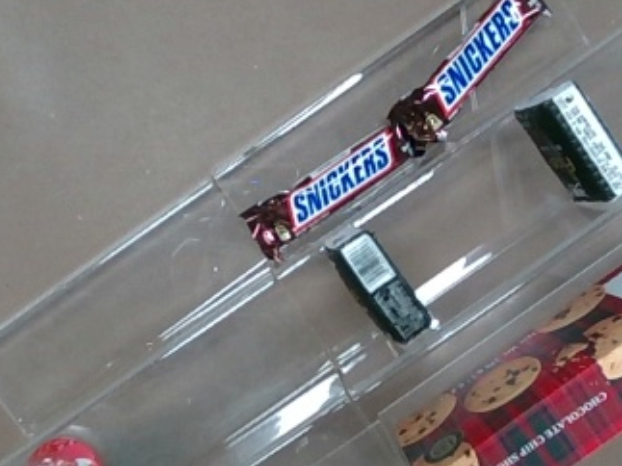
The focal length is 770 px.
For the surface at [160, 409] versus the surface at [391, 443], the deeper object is the surface at [160, 409].
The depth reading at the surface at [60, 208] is 57.8 cm.
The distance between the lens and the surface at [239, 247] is 58.5 cm.
